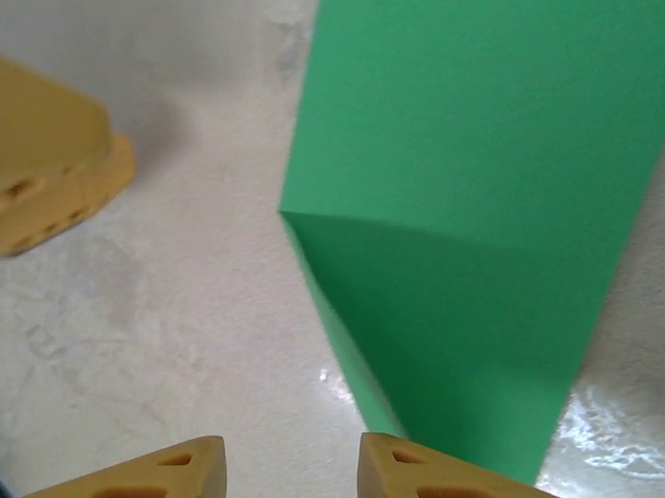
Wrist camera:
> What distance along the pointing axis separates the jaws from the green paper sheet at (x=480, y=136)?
0.056 m along the approach axis.
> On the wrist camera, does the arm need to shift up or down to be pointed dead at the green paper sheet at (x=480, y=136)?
Up in the wrist-cam view.
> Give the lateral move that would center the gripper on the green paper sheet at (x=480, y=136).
Something like 0.047 m right.
